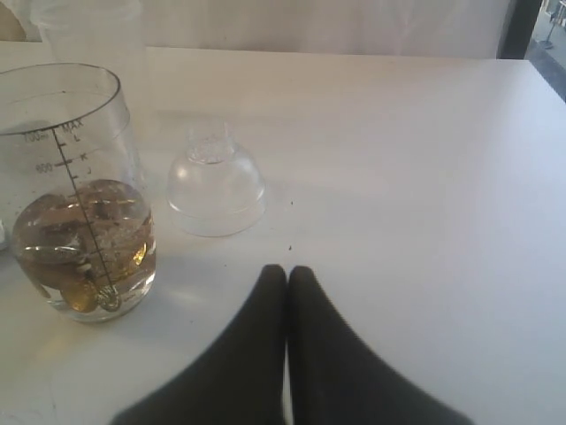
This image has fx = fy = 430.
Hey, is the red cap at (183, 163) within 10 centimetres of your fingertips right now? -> Red cap not visible
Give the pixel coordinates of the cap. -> (217, 181)
